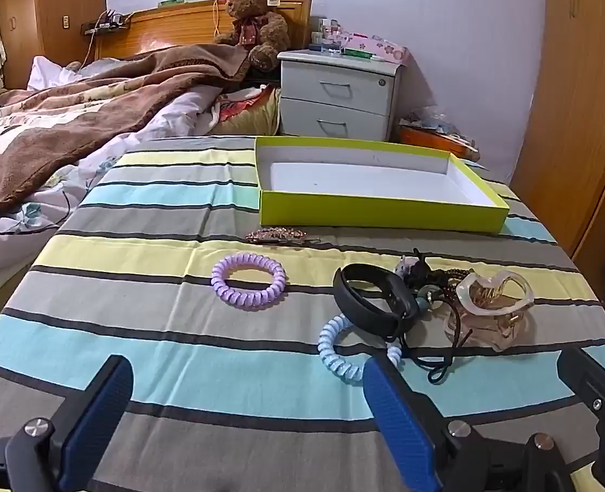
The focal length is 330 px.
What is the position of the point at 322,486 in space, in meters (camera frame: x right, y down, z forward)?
(0.014, 0.115, 0.131)

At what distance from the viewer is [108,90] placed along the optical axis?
0.98 meters

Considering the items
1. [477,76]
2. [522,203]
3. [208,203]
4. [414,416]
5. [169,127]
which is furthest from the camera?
[477,76]

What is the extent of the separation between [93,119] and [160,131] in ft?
1.09

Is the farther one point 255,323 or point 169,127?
point 169,127

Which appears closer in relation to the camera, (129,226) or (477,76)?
(129,226)

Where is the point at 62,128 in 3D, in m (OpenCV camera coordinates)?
(-0.619, -0.330, 0.677)

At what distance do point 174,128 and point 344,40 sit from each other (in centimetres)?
90.4

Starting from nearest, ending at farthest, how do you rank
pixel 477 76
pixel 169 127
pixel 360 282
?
pixel 360 282, pixel 169 127, pixel 477 76

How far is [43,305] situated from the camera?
0.19 metres

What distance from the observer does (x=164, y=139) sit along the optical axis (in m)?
0.47

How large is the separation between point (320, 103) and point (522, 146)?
996 millimetres

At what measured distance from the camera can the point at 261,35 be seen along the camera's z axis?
42.86 inches

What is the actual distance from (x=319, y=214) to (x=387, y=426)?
8.84 inches

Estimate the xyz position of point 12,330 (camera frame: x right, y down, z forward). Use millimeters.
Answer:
(-208, 60, 168)

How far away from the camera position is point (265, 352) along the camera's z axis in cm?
19.4

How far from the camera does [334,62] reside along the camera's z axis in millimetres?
990

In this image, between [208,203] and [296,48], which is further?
[296,48]

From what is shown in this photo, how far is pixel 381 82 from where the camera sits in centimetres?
97.9

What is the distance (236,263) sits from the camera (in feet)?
0.82

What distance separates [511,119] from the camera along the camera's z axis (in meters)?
1.24

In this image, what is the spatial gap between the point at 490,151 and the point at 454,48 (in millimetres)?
498

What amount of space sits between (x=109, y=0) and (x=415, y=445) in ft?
8.55
